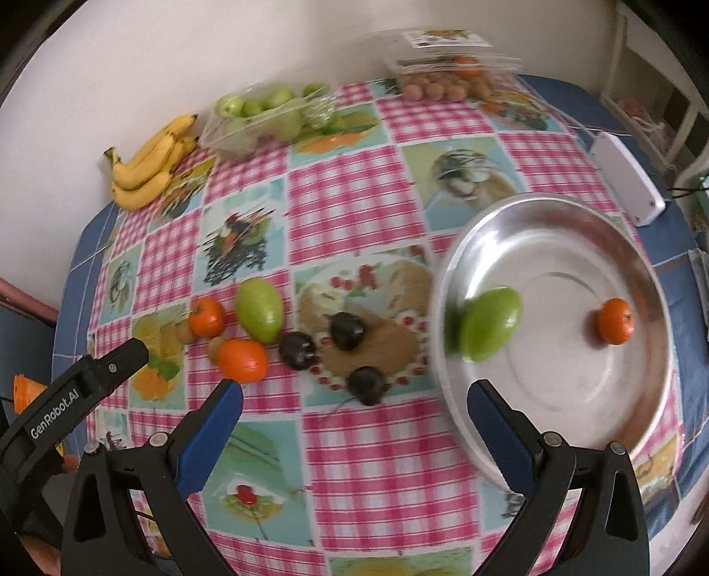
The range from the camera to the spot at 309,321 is 21.7 cm.
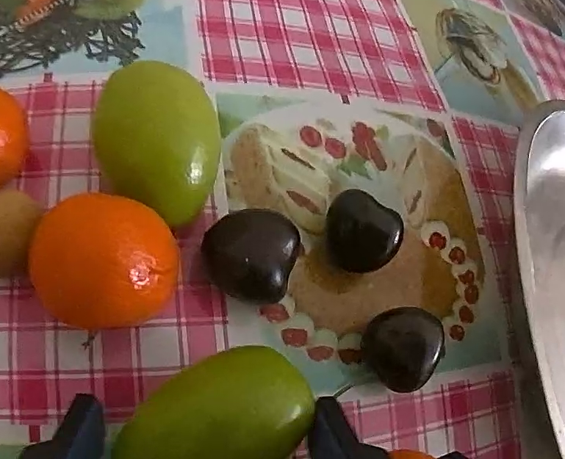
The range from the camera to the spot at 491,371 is 16.7 cm.
